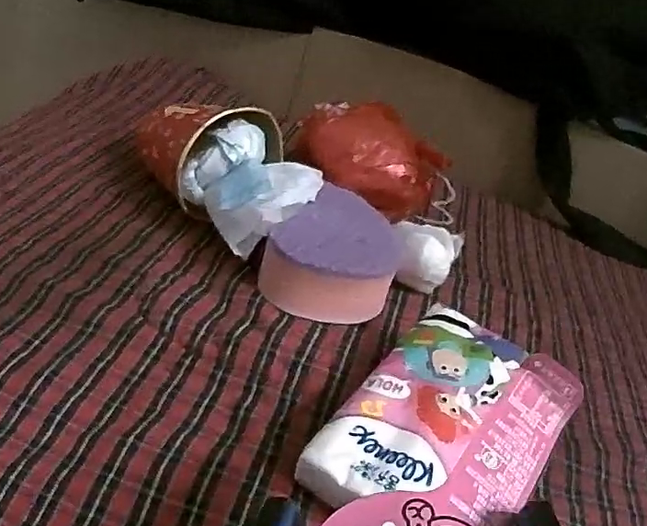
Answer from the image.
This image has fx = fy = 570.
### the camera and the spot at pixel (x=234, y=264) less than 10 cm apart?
no

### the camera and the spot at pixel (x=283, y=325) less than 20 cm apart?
no

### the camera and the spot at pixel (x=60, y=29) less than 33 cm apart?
no

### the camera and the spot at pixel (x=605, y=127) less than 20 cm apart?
no

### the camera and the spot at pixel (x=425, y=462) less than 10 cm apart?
no

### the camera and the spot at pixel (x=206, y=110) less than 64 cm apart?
yes

